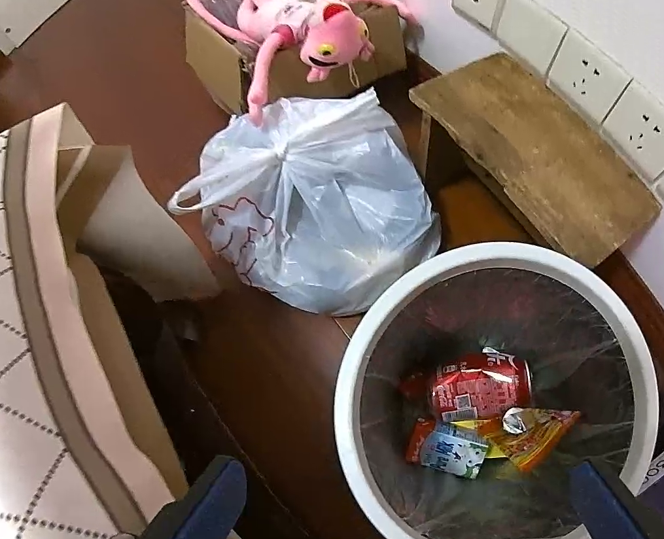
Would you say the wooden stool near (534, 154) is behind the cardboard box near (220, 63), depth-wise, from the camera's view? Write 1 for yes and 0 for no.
0
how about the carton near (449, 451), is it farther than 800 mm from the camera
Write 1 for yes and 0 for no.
0
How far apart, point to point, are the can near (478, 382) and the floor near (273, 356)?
roughly 29.0 cm
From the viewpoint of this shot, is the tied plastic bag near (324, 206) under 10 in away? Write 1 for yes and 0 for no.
0
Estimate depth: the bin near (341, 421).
Roughly 25.9 cm.
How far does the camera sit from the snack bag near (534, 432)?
35.1 cm or so.
